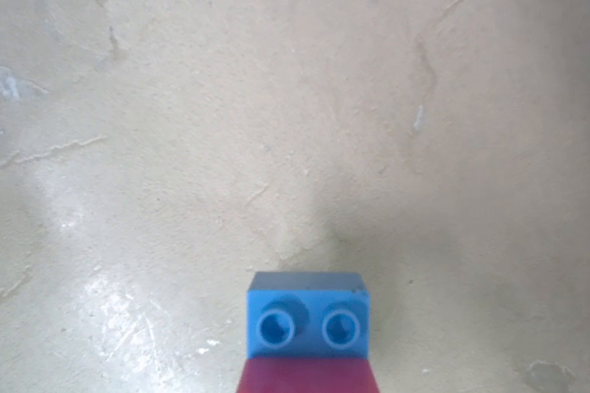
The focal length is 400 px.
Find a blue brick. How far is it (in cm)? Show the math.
Pixel: (309, 310)
Endpoints: (247, 314), (369, 315)
Apparent span = √((369 - 247)² + (315 - 314)²) = 122 px
Real span ≈ 3.0 cm
Distance from the camera = focal length · real span / apparent span = 400 · 3.0 / 122 = 9.8 cm
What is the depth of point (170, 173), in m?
0.16
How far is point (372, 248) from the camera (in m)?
0.16
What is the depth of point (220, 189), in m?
0.16
